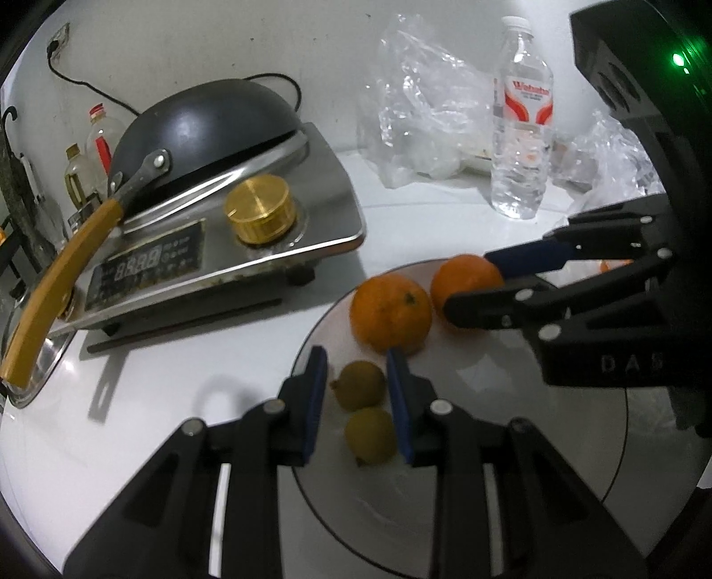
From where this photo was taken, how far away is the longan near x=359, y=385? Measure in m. Roughly 0.118m.
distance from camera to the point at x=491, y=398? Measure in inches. Approximately 4.8in.
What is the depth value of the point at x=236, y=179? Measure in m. The camera is 0.202m from the point at x=236, y=179.
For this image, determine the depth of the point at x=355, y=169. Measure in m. Approximately 0.416m.
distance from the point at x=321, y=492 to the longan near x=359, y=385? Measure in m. I'd say 0.052m.
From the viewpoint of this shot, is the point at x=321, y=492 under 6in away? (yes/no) Yes.
